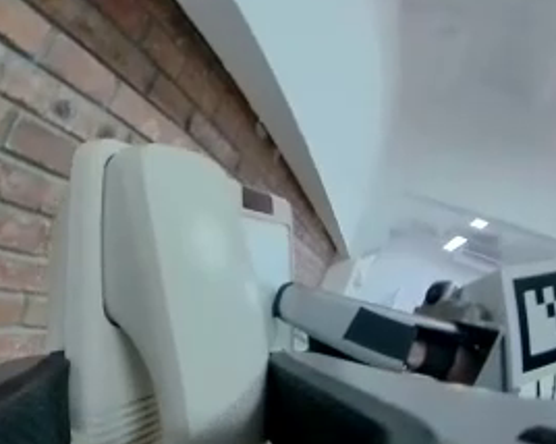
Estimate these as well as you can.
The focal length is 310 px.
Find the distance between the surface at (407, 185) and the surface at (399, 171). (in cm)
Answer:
15.1 centimeters
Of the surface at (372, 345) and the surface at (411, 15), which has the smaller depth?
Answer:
the surface at (372, 345)
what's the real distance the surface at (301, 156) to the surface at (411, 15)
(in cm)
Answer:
214.8 centimeters
